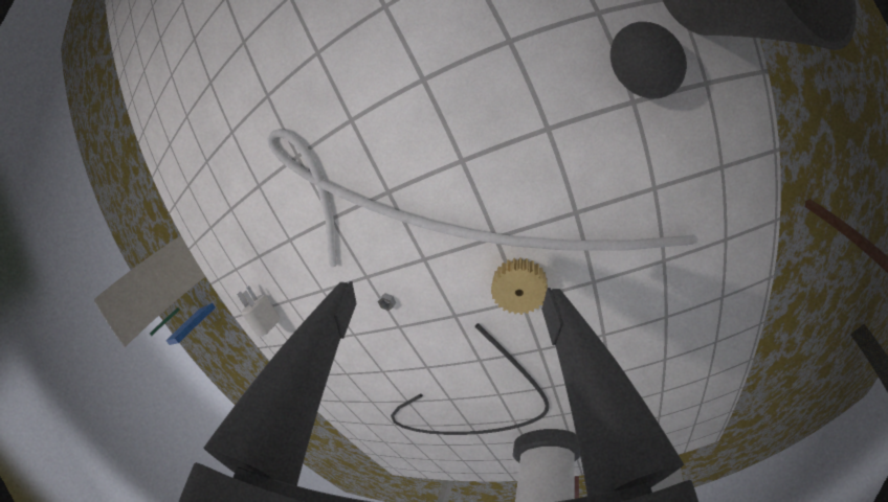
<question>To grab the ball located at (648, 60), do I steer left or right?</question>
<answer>right</answer>
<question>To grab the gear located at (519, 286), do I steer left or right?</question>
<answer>right</answer>
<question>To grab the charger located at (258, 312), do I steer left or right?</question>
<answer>left</answer>
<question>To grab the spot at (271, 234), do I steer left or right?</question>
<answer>left</answer>
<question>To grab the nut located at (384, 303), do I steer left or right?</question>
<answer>left</answer>
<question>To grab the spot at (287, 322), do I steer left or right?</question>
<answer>left</answer>
